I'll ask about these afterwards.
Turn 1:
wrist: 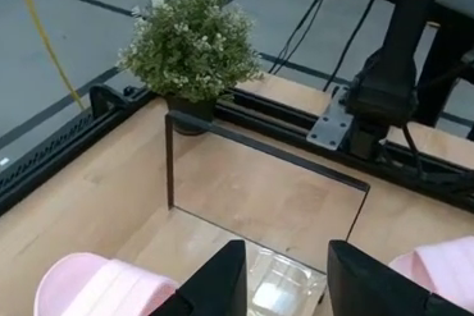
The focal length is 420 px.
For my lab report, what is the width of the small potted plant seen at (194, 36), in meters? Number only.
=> 0.156
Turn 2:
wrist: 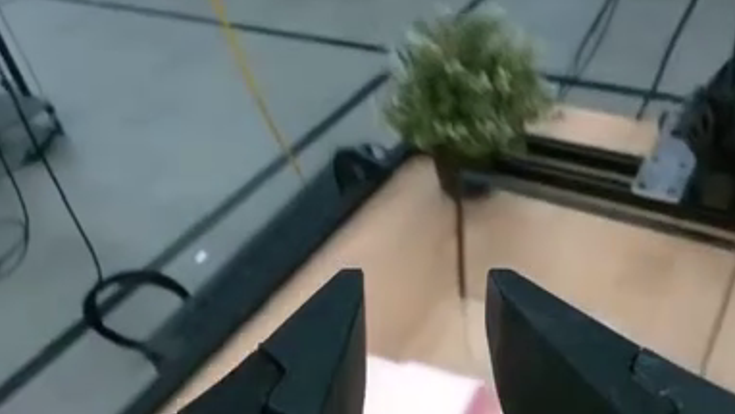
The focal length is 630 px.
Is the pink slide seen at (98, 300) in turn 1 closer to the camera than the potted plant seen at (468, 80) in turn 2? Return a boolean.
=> true
